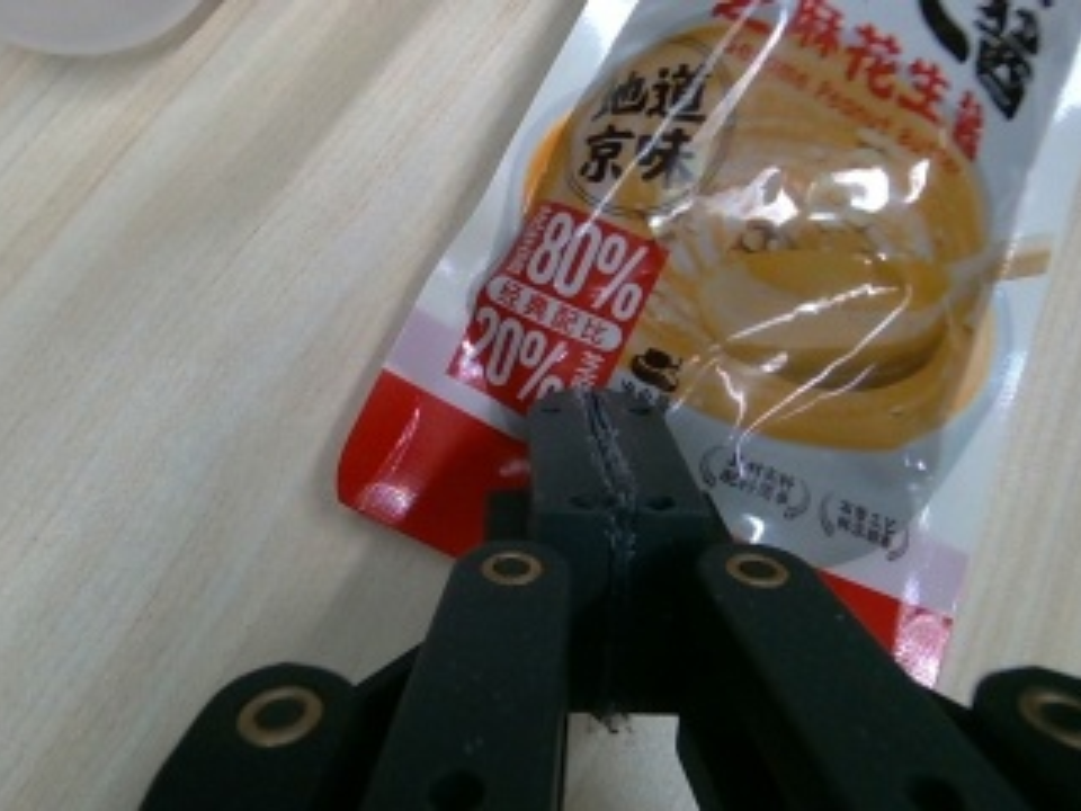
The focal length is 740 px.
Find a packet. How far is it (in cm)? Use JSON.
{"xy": [748, 248], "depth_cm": 11.1}
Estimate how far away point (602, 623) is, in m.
0.073
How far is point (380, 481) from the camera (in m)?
0.109
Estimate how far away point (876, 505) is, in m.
0.113
